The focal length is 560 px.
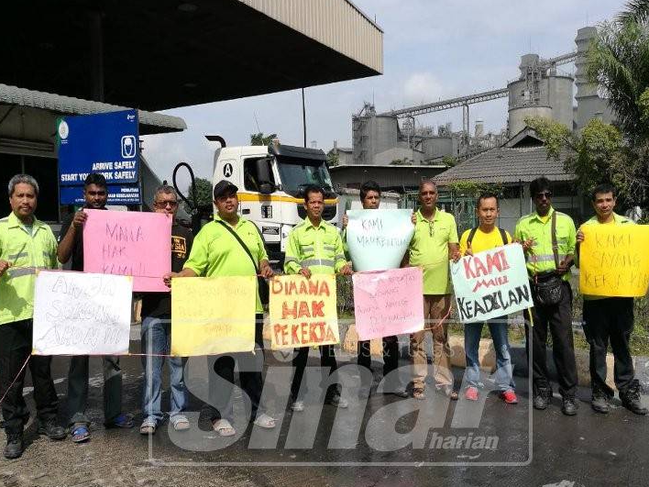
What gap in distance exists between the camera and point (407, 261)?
515 cm

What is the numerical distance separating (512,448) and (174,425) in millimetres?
2620

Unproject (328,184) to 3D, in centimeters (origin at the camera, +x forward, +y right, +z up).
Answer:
(1396, 11, 148)

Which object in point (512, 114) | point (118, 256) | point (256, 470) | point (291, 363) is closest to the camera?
point (256, 470)

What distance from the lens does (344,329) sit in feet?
23.4

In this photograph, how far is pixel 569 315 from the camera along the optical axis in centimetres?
473

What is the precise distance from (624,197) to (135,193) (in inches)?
600

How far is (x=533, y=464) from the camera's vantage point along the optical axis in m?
3.81

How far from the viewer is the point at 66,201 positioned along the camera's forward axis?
30.6ft

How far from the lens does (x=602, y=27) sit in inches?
676

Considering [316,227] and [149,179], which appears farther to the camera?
[149,179]

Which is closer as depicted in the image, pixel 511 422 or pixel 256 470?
pixel 256 470

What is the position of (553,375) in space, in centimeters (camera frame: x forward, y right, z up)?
(569, 236, -136)

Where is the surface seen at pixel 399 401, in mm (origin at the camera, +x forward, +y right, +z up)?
(5104, 687, -1447)

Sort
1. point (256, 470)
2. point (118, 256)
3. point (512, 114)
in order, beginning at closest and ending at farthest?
1. point (256, 470)
2. point (118, 256)
3. point (512, 114)

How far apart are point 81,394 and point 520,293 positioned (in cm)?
367

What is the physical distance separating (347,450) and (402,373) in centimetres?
174

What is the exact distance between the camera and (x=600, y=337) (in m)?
4.72

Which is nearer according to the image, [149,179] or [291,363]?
[291,363]

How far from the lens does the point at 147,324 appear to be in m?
4.46

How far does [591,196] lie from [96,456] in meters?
4.58

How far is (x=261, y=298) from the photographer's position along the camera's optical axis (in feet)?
14.9

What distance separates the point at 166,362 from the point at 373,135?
60772 millimetres
